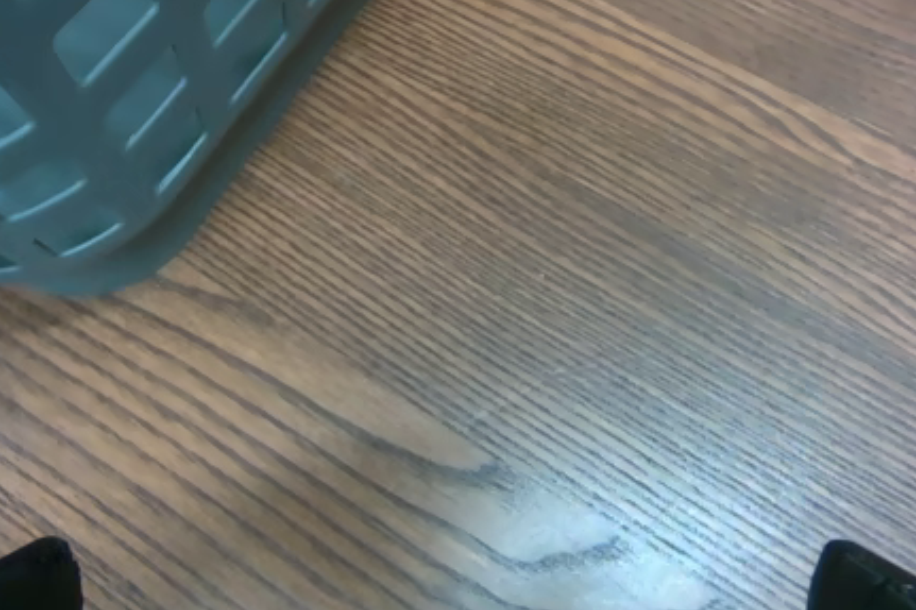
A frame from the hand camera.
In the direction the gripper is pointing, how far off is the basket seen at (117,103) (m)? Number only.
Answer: 0.066
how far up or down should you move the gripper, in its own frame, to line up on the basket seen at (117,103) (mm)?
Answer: up 54
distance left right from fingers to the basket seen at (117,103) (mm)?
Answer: left 60
